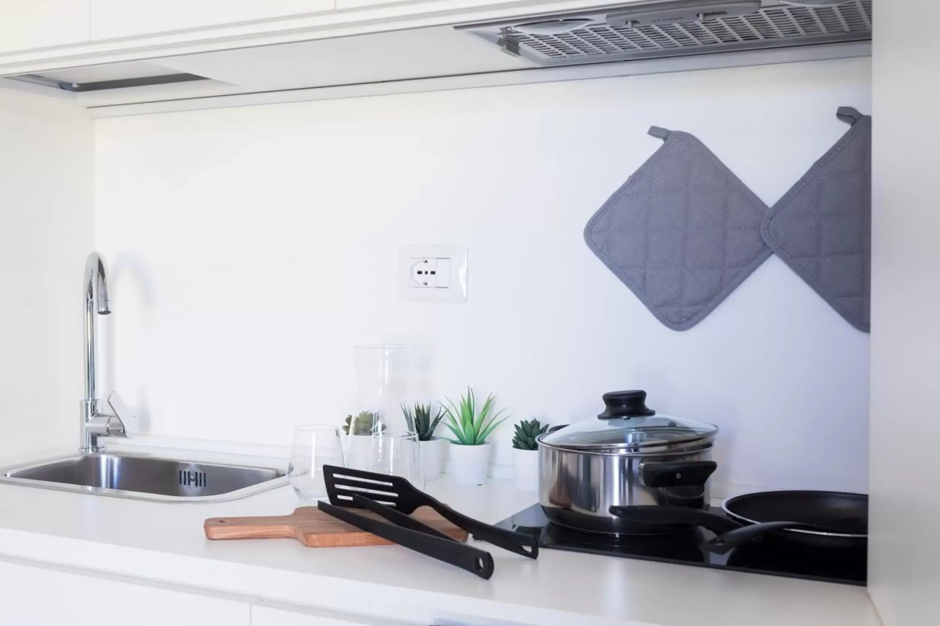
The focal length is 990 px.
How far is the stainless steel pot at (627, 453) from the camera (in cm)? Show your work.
Endpoints: (538, 463), (716, 463)
Actual size ≈ 23.6 cm
Apparent size = 716 − 538 = 178 px
Distance from the camera = focal length × actual size ÷ apparent size = 990 × 23.6 ÷ 178 = 131.3 cm
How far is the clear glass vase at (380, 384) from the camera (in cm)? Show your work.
Endpoints: (382, 344), (382, 435)
Actual size ≈ 16.7 cm
Apparent size = 435 − 344 = 91 px
Distance from the camera = focal length × actual size ÷ apparent size = 990 × 16.7 ÷ 91 = 181.7 cm
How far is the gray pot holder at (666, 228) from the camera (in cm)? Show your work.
Endpoints: (649, 129), (771, 252)
Actual size ≈ 27.6 cm
Apparent size = √((771 − 649)² + (252 − 129)²) = 173 px
Distance from the camera = focal length × actual size ÷ apparent size = 990 × 27.6 ÷ 173 = 157.9 cm
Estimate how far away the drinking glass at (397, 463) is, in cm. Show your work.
Endpoints: (368, 461), (421, 461)
Actual size ≈ 8.3 cm
Apparent size = 421 − 368 = 53 px
Distance from the camera = focal length × actual size ÷ apparent size = 990 × 8.3 ÷ 53 = 155.0 cm
